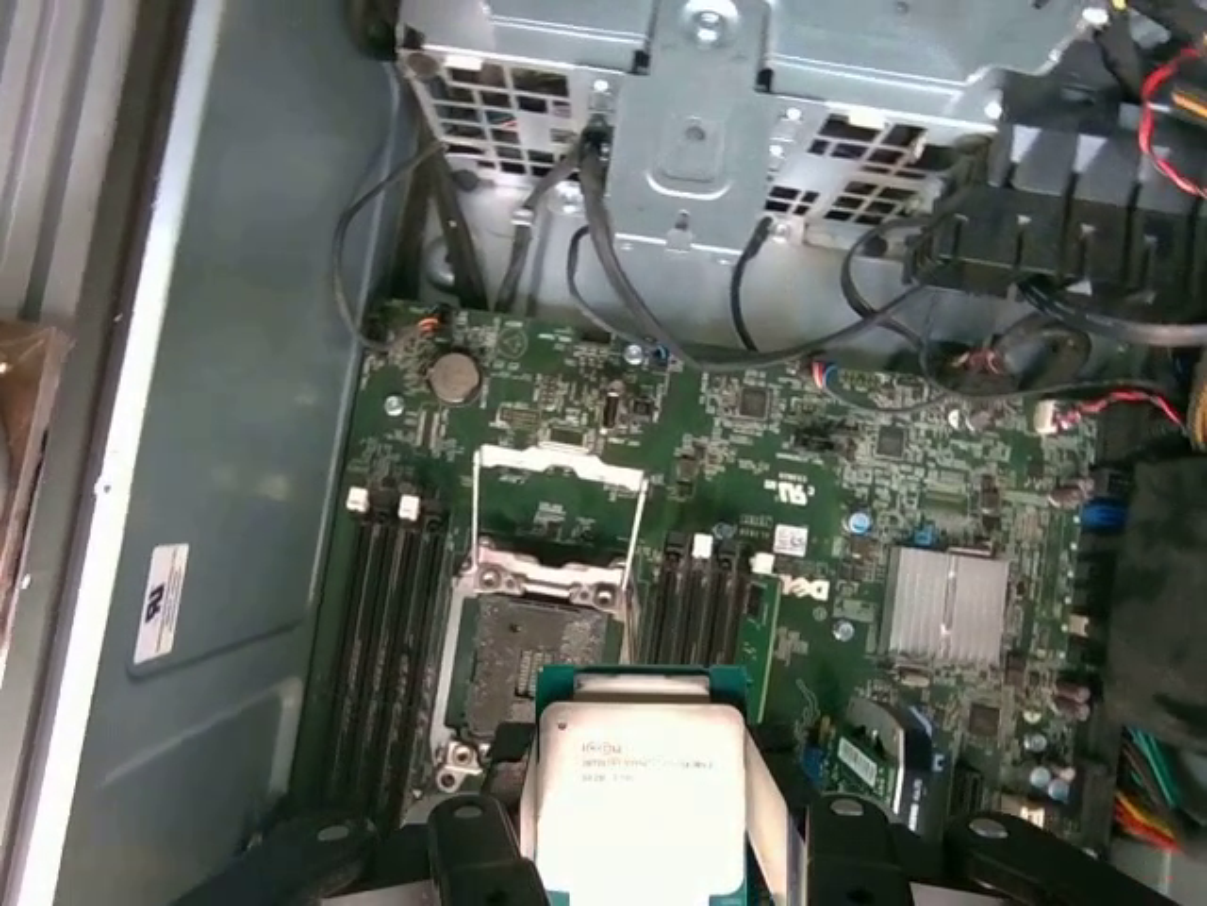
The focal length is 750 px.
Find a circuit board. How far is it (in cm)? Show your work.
Location: (836, 504)
Edge pixels: (329, 553), (1068, 644)
Apparent size = sqrt((1068 - 329)^2 + (644 - 553)^2) = 745 px
Physical size ≈ 30.2 cm
Depth = focal length * physical size / apparent size = 750 * 30.2 / 745 = 30.4 cm
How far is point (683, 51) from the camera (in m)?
0.233
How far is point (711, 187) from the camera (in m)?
0.229
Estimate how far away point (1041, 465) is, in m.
0.304
